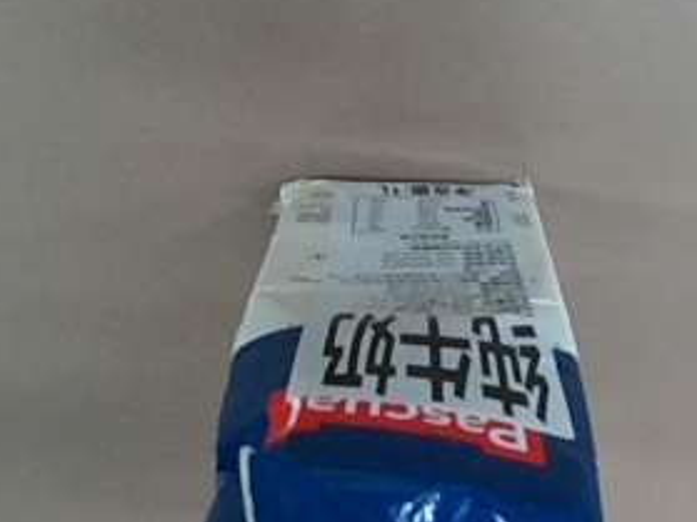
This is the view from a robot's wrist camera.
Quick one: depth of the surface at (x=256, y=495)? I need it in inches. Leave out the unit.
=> 5.2
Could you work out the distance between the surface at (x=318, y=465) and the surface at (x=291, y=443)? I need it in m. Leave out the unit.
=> 0.008
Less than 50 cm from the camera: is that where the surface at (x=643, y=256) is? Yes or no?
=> Yes.
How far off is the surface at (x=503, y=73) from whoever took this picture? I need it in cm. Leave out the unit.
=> 27.7
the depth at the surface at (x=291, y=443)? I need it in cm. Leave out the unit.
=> 14.1
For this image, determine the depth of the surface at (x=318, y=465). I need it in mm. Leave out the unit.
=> 135
